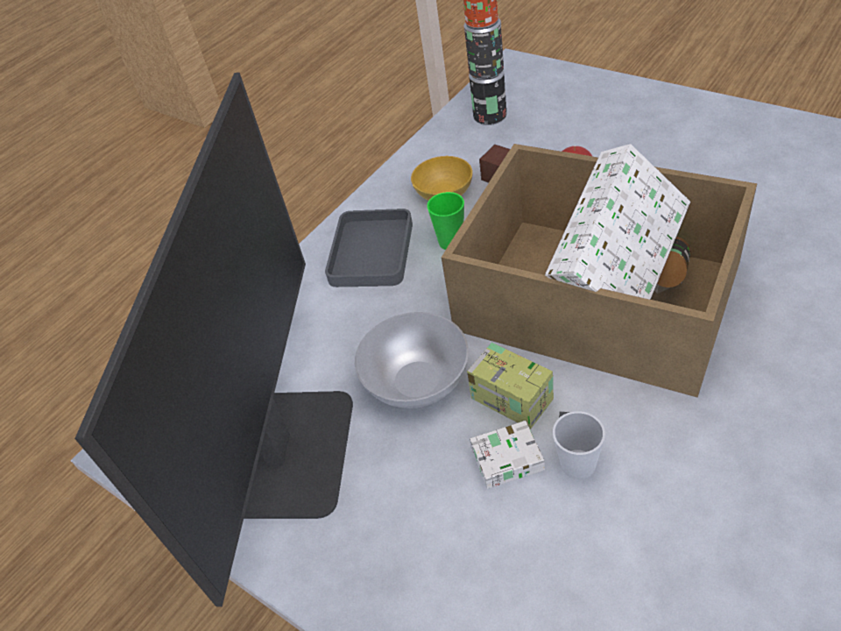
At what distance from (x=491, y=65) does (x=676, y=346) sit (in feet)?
2.545

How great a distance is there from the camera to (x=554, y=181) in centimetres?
135.0

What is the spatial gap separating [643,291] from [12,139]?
292.2cm

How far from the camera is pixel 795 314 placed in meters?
1.222

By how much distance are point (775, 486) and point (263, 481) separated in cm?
71.5

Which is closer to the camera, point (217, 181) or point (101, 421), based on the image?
point (101, 421)

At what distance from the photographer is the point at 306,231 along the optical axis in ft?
8.190

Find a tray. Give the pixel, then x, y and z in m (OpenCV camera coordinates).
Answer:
(370, 248), at (-0.096, -0.127, 1.466)

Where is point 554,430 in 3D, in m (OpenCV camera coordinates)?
(0.181, 0.156, 1.046)

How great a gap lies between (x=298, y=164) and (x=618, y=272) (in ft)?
6.109

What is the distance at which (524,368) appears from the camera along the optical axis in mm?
1137

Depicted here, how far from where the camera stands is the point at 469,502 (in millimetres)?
1081

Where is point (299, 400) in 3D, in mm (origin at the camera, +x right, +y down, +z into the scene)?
(-194, 135, 1234)

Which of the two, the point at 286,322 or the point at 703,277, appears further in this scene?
the point at 703,277

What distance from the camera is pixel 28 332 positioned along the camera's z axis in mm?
2359

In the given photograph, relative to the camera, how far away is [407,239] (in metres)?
1.447

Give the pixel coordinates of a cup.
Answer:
(447,222)

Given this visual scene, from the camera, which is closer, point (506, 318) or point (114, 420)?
point (114, 420)

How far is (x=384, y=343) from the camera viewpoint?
1.258 metres
